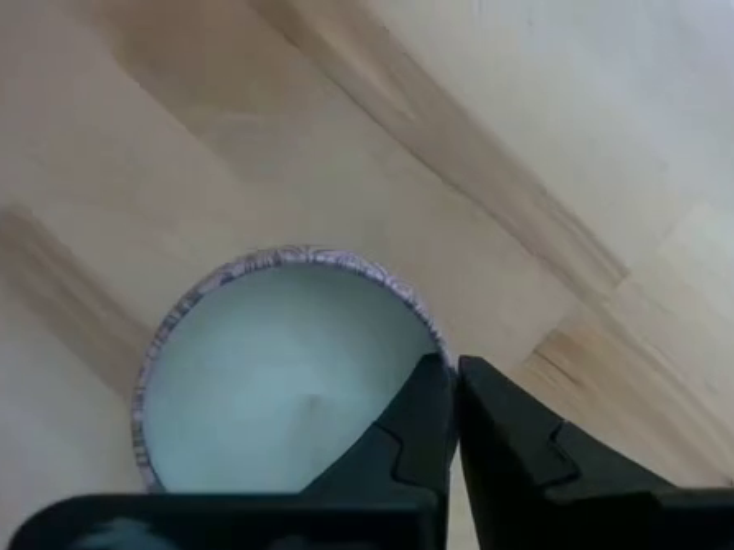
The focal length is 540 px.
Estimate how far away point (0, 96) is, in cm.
14.3
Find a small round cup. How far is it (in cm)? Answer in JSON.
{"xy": [278, 386], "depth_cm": 11.4}
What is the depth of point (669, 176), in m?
0.15
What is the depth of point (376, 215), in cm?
14.8
